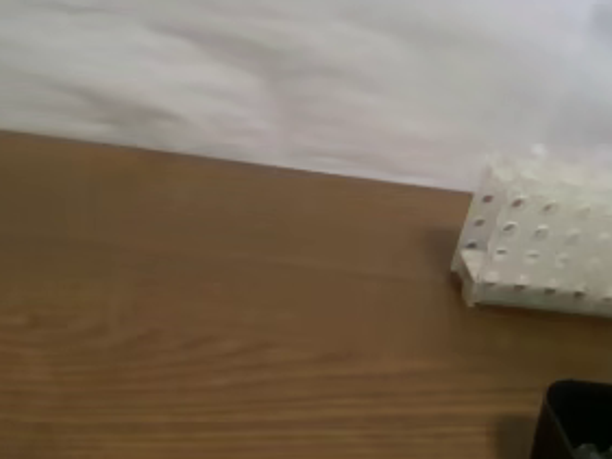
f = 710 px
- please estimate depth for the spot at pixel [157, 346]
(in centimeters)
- around 38.8cm
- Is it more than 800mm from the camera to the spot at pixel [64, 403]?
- no
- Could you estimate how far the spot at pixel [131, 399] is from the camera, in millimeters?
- around 349mm
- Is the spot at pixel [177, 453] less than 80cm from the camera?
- yes
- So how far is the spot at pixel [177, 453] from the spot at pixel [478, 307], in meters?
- around 0.247m
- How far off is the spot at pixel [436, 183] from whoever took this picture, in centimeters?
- around 66.0cm
